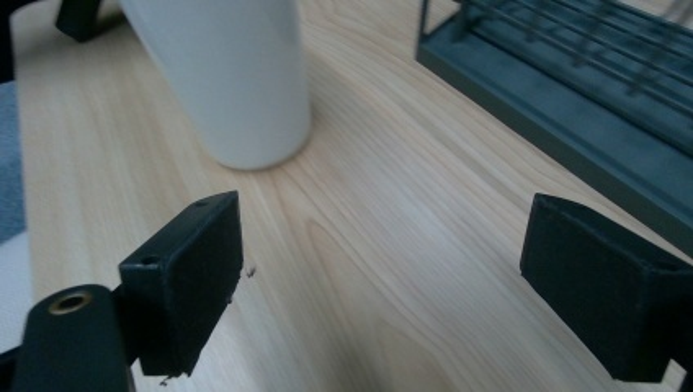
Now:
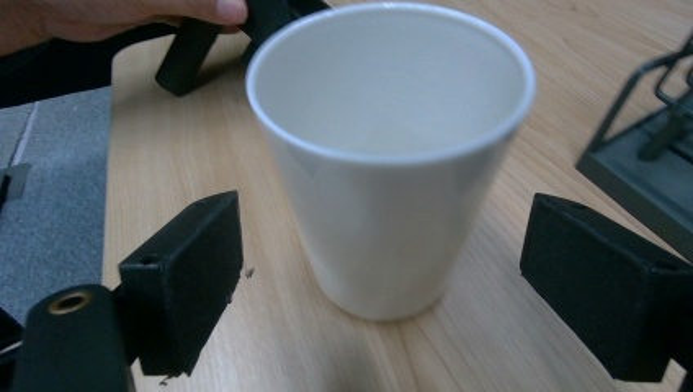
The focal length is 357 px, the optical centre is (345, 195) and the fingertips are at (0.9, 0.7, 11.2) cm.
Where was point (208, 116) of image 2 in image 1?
[112, 56]
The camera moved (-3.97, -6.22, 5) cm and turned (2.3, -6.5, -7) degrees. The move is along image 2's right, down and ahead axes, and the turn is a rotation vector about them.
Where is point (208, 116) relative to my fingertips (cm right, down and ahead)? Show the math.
Match in image 1: (112, 56)
Lens distortion: small
Without the rotation = (112, 56) rotated by (-2.3, 6.5, 7) degrees = (185, 57)
Disparity in y = 57 − 116 = -59 px
Pixels from centre = 57 − 195 = -138 px
Depth = (focal length × move down − pixels from centre × move ahead) / disparity = (357 × (-6.22) − (-138) × 5) / (-59) = (-2220.54 − (-690)) / (-59) = -1530.54 / (-59) = 25.9 cm
Right of the camera = (x − centre x) × depth / focal length = (208 − 345) × 25.9 / 357 = -9.9 cm
Down from the camera = (y − centre y) × depth / focal length = (116 − 195) × 25.9 / 357 = -5.7 cm
From the fingertips = (right, down, depth) − fingertips = (-9.9, -5.7, 25.9) − (0.9, 0.7, 11.2) = (-10.8, -6.4, 14.7) cm
Between the fingers? no
